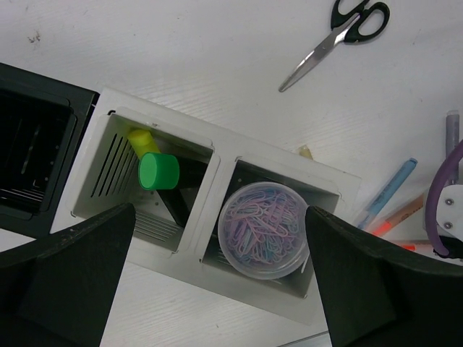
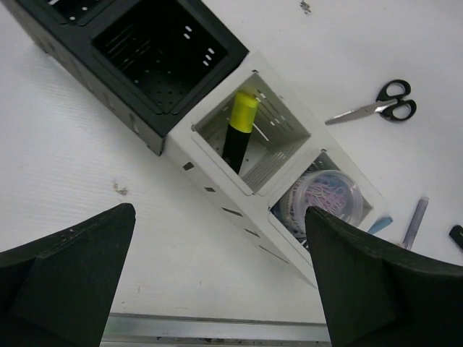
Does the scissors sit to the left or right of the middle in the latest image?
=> right
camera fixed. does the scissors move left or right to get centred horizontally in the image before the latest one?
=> left
